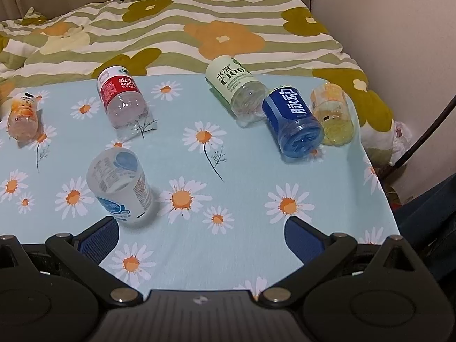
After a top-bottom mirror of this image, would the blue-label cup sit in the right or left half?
Left
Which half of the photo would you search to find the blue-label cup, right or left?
Left
